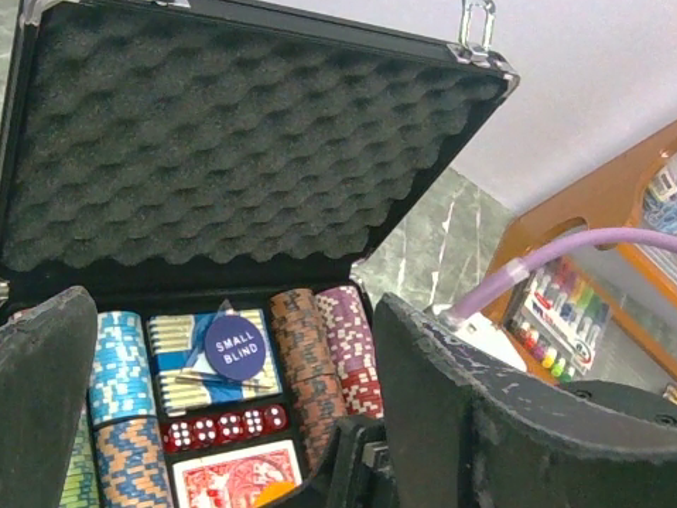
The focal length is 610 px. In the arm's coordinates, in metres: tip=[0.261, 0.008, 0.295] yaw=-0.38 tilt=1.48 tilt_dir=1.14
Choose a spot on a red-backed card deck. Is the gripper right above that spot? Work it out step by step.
Red-backed card deck: at (221, 481)
Spot straight below the gripper: (26, 491)
Error right in the picture ≈ 0.116 m
Error up in the picture ≈ 0.012 m
Picture right, in the arm's axes = (cos(yaw), sin(yaw)) = (cos(-0.38), sin(-0.38)) = (0.929, -0.371)
Picture up, in the arm's axes = (-sin(yaw), cos(yaw)) = (0.371, 0.929)
Move = error right × picture right + error up × picture up = 0.116 × (0.929, -0.371) + 0.012 × (0.371, 0.929) = (0.112, -0.032) m
Target = tip + move = (0.261, 0.008) + (0.112, -0.032) = (0.373, -0.024) m
Distance to move = √(0.112² + (-0.032)²) = 0.116 m
Lined up (within 0.02 m)? 0.116 ≥ 0.02, so no
